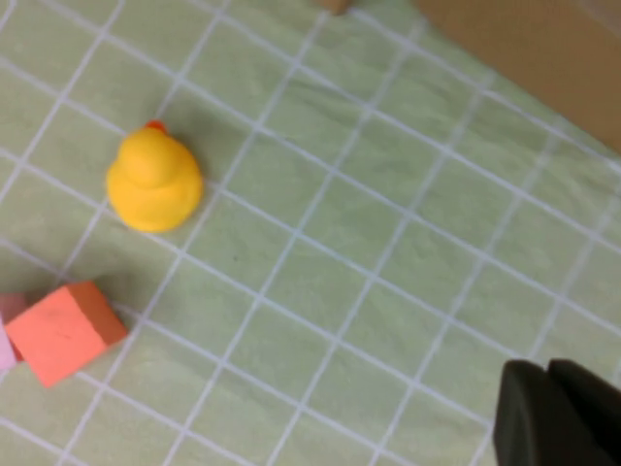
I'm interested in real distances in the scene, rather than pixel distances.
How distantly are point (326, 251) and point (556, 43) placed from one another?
0.15 meters

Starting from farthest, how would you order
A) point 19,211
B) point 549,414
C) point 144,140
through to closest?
1. point 19,211
2. point 144,140
3. point 549,414

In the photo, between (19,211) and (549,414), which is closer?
(549,414)

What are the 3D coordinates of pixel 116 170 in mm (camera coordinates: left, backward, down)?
(97, -301, -39)

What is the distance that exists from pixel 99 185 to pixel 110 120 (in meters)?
0.04

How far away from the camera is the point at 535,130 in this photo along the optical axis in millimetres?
337

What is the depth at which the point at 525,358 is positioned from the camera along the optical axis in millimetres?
332

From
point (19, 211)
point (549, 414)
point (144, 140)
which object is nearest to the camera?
point (549, 414)

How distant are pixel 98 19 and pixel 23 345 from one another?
0.18 metres

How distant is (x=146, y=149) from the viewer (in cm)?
28.7

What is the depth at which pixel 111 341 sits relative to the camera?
0.29 metres

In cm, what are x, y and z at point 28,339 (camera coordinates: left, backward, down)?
(13.2, -28.1, 4.4)

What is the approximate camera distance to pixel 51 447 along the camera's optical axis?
1.040 ft

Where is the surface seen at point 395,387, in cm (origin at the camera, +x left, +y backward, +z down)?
(-4.8, -32.8, 7.8)

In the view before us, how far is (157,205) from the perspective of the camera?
30.3 centimetres

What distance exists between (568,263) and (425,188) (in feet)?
0.30

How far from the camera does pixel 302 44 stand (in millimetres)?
332

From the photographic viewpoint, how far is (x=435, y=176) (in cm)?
33.3

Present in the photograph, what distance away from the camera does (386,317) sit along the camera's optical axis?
329 mm

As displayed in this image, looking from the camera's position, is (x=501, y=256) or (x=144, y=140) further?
(x=501, y=256)

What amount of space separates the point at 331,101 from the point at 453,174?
8.0 centimetres

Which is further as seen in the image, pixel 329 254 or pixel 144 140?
pixel 329 254

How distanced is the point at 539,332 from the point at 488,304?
33 mm
